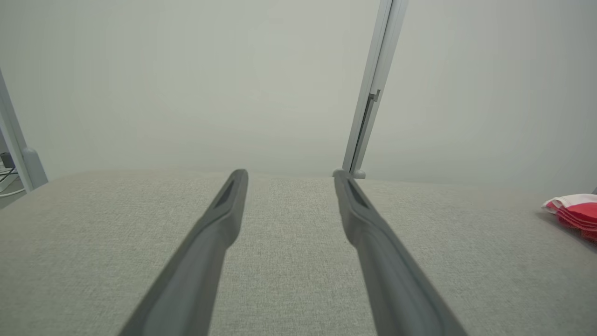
Comparing the point at (510, 82) with the point at (342, 303), the object at greater depth is the point at (510, 82).
The z-distance from the camera to the point at (143, 239) is twenty-five centimetres.
Of the point at (340, 278) and the point at (554, 49), the more distant from the viewpoint is the point at (554, 49).
From the lens, the point at (170, 131) is about sixty-eight centimetres away.
The camera depth at the point at (314, 92) is sixty-five centimetres.
Going straight from the point at (170, 131) to the point at (340, 278) covers sixty-five centimetres.
